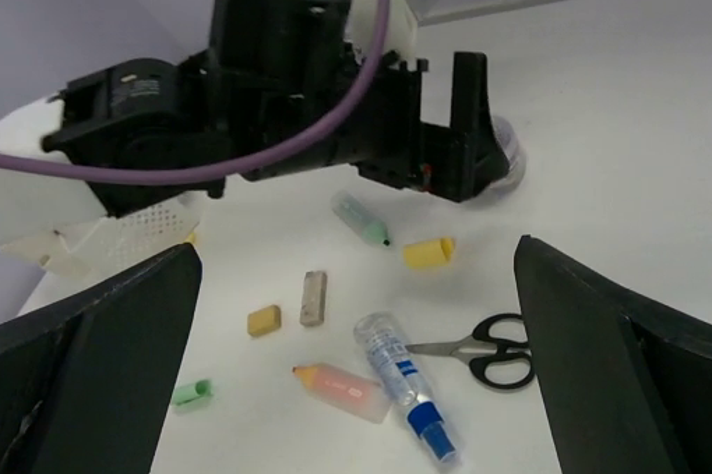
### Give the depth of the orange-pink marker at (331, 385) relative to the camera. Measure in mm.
459 mm

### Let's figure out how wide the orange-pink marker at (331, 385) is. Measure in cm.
2.9 cm

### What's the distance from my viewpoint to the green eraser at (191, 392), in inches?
20.5 in

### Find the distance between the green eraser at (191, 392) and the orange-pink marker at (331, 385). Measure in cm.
15.4 cm

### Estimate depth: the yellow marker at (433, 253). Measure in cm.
48.4 cm

